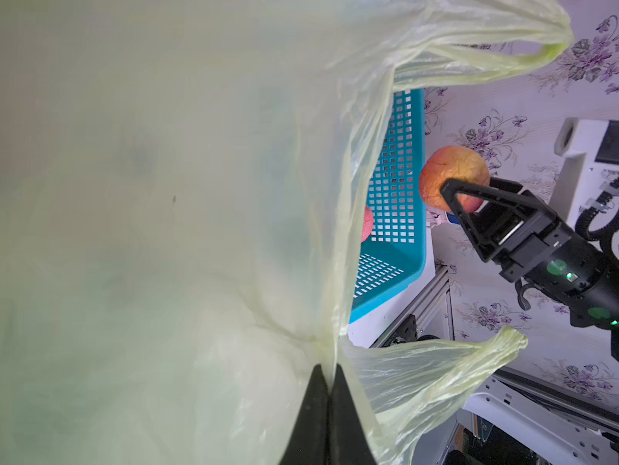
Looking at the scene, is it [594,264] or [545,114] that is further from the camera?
[545,114]

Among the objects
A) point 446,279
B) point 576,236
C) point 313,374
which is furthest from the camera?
point 446,279

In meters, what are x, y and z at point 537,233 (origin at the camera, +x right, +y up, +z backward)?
(0.204, -0.001, -0.217)

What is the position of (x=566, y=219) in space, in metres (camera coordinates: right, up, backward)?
(0.232, 0.011, -0.216)

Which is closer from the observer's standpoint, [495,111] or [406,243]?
[406,243]

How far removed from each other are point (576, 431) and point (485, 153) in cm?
50.3

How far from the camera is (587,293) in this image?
0.219 metres

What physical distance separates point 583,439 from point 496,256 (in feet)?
1.098

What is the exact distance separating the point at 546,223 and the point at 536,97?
44.5 centimetres

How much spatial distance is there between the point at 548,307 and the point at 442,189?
0.600m

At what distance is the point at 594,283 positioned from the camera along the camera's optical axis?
217 mm

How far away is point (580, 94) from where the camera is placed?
1.449 feet

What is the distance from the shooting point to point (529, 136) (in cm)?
51.4

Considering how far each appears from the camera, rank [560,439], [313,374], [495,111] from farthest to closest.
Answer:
[495,111]
[560,439]
[313,374]

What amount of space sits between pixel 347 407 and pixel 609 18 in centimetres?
69.4

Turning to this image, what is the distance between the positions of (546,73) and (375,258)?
0.476 meters

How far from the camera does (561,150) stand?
220 millimetres

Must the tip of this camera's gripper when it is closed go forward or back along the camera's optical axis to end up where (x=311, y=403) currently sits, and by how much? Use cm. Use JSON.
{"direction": "back", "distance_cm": 2.1}

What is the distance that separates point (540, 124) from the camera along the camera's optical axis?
0.495 m

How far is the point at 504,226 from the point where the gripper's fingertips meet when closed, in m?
0.227

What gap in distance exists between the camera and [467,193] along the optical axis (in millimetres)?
237

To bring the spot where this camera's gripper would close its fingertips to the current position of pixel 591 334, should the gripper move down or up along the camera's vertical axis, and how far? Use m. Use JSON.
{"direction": "down", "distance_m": 0.167}

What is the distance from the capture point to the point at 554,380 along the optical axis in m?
0.630

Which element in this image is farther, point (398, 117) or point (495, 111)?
point (495, 111)

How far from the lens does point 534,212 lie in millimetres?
212

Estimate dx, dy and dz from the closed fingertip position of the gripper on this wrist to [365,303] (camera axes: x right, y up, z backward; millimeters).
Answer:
(64, -34, -229)

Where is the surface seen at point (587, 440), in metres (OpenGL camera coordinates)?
(0.387, -0.270, -0.335)
